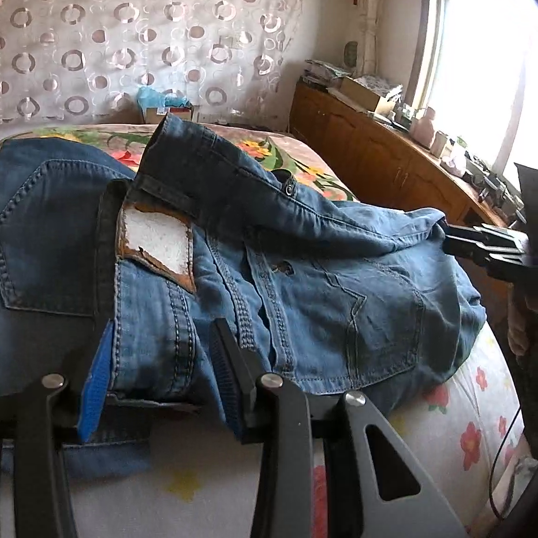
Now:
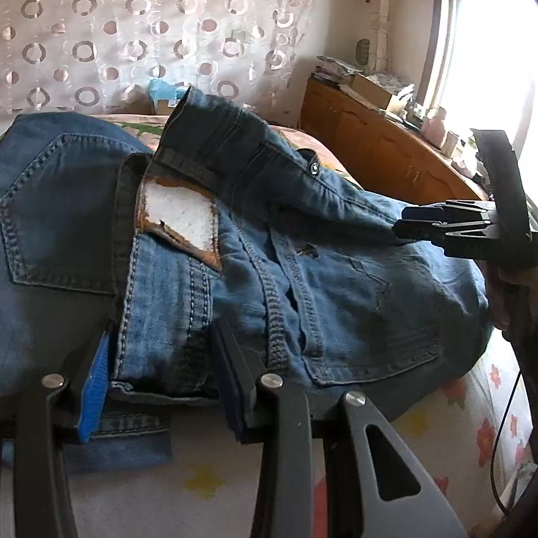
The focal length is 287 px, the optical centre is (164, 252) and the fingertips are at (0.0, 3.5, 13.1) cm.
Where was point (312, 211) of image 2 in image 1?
[287, 231]
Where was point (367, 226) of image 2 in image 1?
[344, 241]
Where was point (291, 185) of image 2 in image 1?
[265, 207]
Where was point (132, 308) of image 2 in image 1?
[123, 324]
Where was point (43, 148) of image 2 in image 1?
[29, 175]
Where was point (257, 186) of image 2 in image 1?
[233, 208]
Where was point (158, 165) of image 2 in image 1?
[137, 191]
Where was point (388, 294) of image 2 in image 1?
[363, 308]
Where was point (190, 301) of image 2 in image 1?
[173, 317]
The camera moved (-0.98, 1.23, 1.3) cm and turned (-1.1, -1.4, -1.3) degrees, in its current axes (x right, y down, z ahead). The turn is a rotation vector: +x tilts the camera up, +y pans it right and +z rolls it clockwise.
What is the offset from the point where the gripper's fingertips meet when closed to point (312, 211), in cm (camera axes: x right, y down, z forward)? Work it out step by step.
Same point in image 1: (287, 231)
Lens distortion: too large to triangulate
Depth ≈ 20.4 cm
Right of the camera ≈ 11.7 cm
Down from the camera ≈ -3.3 cm
From the fingertips = (right, down, depth) − fingertips = (11.7, -3.3, 20.4) − (0.0, 3.5, 13.1) = (11.7, -6.8, 7.3) cm
Would the fingertips close on that exact spot? no
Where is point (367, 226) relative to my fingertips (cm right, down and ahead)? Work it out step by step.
Same point in image 1: (344, 241)
Lens distortion: too large to triangulate
Depth ≈ 20.7 cm
Right of the camera ≈ 18.0 cm
Down from the camera ≈ -2.3 cm
From the fingertips = (right, down, depth) − fingertips = (18.0, -2.3, 20.7) − (0.0, 3.5, 13.1) = (18.0, -5.8, 7.6) cm
Would the fingertips close on that exact spot? no
